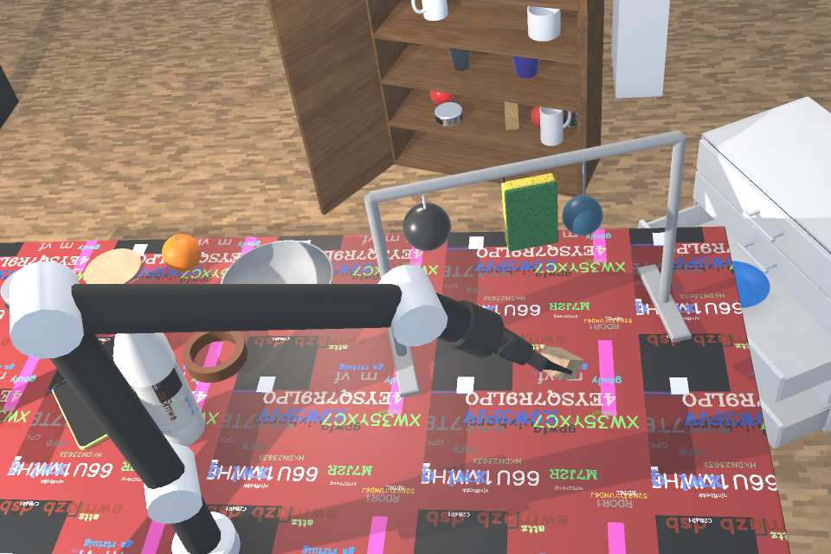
What's the depth to the ball near x=427, y=227? Answer: roughly 1.2 metres
Let me know whether the coaster near x=113, y=267 is farther from the camera than 1 metre. Reply YES or NO. Answer: YES
The point at x=761, y=23 — depth? Answer: roughly 3.3 metres
